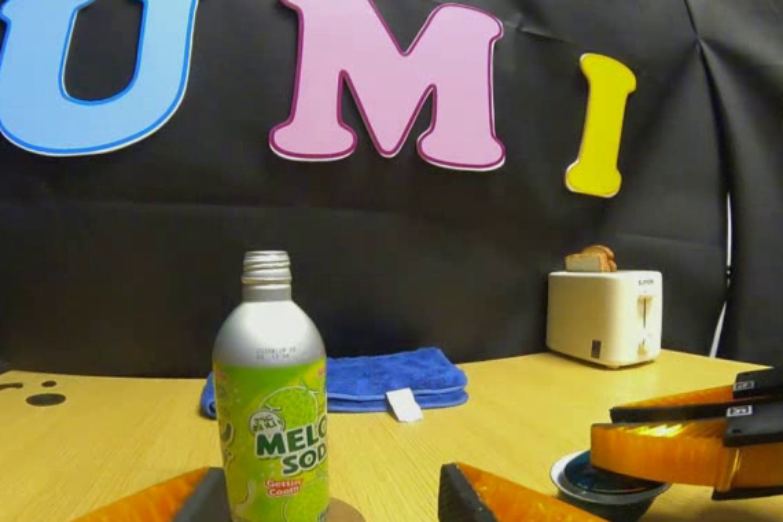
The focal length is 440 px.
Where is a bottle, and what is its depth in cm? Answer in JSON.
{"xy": [267, 363], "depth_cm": 18.9}
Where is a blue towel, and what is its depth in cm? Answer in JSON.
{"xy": [364, 377], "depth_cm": 50.8}
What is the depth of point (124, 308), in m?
0.493
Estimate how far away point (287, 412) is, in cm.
19.3
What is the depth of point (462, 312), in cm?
59.6
